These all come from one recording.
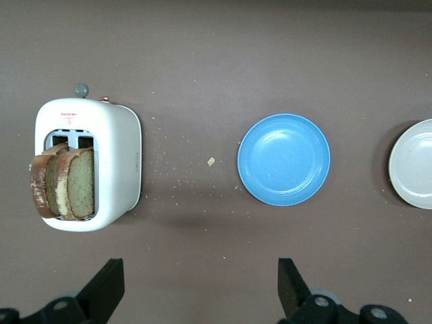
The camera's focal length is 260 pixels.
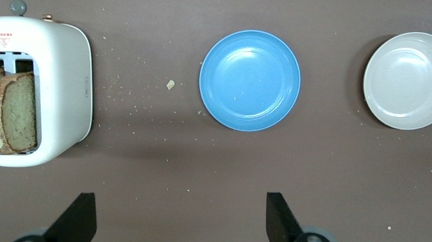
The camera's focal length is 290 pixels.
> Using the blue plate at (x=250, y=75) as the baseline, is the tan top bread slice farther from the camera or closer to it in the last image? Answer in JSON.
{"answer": "closer"}
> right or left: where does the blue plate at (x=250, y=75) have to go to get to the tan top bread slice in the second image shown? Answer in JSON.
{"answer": "left"}
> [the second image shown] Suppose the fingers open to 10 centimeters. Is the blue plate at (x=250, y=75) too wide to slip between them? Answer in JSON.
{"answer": true}
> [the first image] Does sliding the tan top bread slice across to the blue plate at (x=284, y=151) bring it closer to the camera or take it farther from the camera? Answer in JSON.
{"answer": "farther"}
